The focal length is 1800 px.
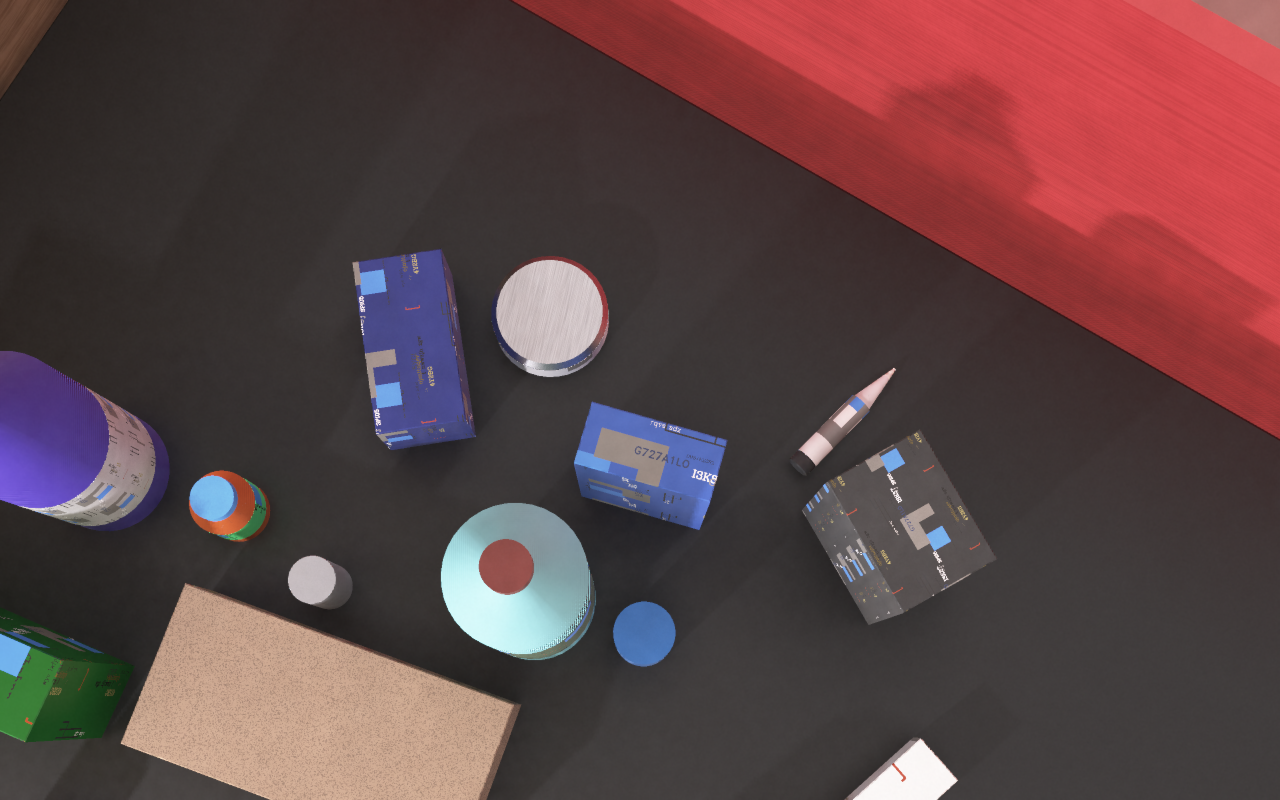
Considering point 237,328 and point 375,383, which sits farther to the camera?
point 237,328

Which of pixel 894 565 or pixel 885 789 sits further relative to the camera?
pixel 885 789

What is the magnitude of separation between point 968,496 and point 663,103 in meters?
0.373

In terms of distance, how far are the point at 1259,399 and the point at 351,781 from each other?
0.816 meters

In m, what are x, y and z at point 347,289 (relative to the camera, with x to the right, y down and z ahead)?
(-0.218, -0.082, 1.344)

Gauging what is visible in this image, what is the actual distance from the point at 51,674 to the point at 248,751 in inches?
5.73

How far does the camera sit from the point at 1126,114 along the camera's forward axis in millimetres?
1165

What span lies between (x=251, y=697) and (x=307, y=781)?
0.068 metres

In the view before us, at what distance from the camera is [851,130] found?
146.4 cm

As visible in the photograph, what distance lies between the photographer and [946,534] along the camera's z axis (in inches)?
45.11

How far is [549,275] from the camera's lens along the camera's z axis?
1.311 m

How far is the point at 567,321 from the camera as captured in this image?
130.5cm

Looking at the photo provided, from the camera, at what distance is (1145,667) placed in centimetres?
130.0

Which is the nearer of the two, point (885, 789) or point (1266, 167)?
point (1266, 167)

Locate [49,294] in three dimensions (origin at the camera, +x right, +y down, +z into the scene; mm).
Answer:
(-439, -78, 1342)

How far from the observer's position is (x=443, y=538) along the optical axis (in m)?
1.313

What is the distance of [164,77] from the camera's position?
53.97 inches
